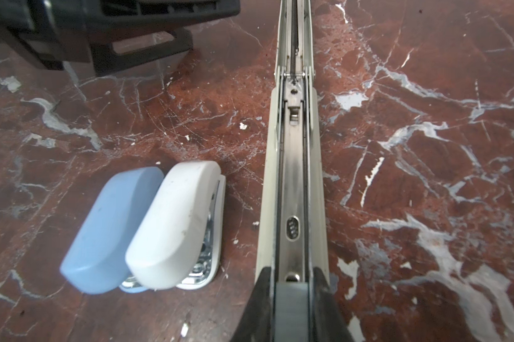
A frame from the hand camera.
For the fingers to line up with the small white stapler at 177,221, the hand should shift 1.9 in left.
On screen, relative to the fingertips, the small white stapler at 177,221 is higher.
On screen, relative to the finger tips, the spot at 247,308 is lower.
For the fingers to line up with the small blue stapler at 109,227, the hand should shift 3.1 in left.
